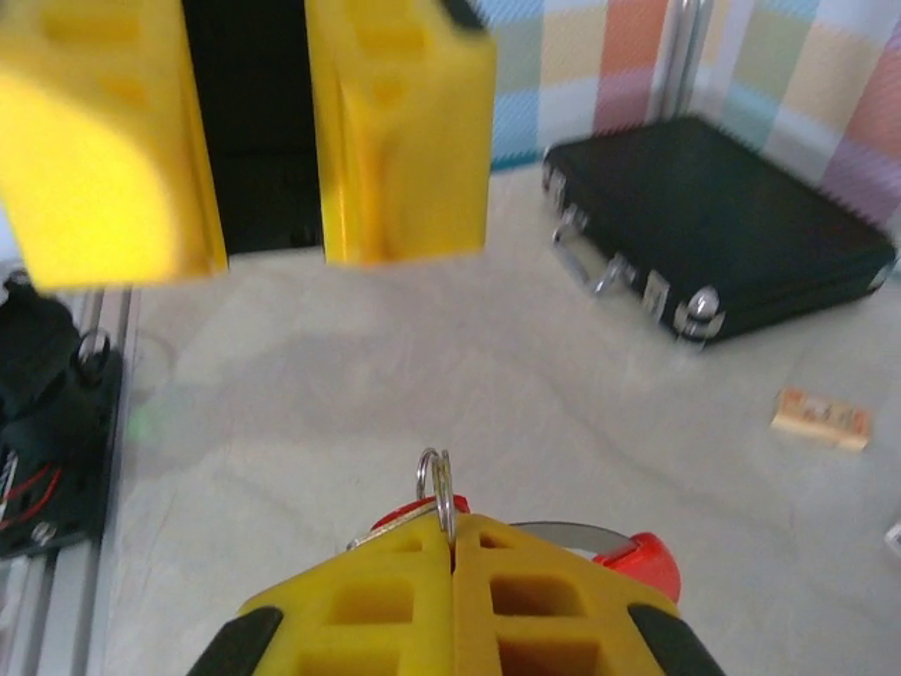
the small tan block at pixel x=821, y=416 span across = 3.2 centimetres.
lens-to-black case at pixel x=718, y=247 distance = 47.3 centimetres.
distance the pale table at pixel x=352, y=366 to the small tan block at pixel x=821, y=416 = 37.5 centimetres.
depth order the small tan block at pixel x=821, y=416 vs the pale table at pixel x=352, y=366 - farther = The pale table.
